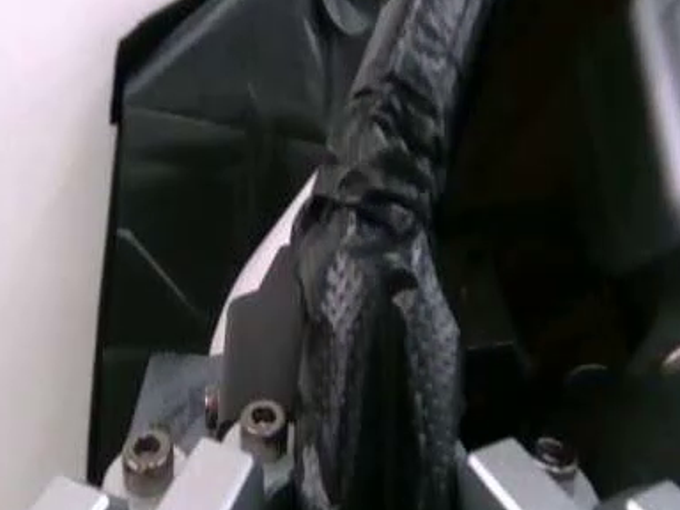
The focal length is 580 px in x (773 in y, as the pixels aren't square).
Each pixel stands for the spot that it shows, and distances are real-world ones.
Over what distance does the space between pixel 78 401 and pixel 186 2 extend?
23.0 cm

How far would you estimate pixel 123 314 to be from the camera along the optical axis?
37.4 centimetres

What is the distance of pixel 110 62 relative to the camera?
0.38 meters

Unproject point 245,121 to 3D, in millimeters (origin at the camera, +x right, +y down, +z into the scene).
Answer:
(-66, -69, 394)

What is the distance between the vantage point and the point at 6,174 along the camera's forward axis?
35.9 centimetres

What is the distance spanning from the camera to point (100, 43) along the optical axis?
0.37 meters

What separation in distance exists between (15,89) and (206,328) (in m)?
0.18

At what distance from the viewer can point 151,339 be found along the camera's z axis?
15.25 inches

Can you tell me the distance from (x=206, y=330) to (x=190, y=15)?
0.541 feet

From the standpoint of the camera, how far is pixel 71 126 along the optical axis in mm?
373

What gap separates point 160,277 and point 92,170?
0.243ft

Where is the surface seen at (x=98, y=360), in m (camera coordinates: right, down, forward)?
(-0.177, 0.058, 0.400)

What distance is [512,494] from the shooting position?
7.9 centimetres

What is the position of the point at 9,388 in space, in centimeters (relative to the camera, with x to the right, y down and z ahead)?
(-23.7, 7.2, 38.2)

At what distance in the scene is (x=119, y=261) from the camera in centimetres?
36.6

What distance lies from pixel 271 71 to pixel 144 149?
98 millimetres

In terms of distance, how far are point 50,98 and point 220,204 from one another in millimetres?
126

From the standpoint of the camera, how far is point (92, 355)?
0.41 m
